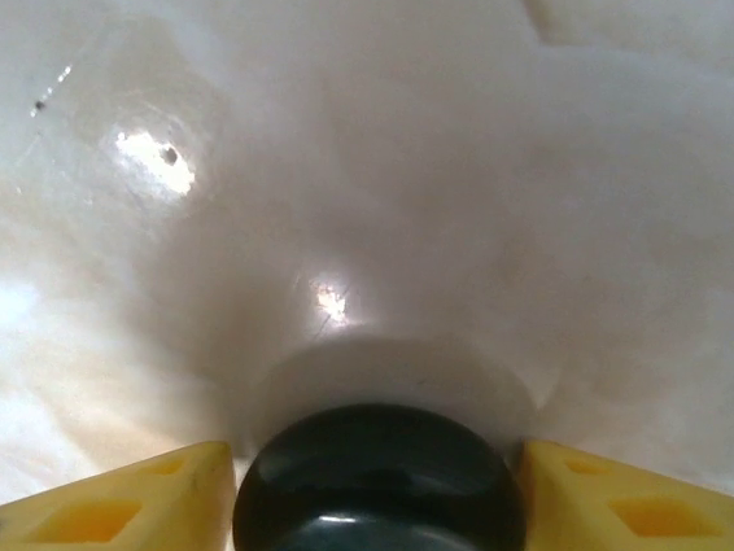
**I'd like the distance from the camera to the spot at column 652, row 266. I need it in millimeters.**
roughly 70 mm

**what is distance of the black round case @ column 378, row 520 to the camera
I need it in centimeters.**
roughly 7.0 cm

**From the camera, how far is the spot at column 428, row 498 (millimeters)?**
roughly 71 mm

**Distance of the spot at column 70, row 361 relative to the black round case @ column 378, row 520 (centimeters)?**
roughly 5.8 cm

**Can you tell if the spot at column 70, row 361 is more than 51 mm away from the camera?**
yes

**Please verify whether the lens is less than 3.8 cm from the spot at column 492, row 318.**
no

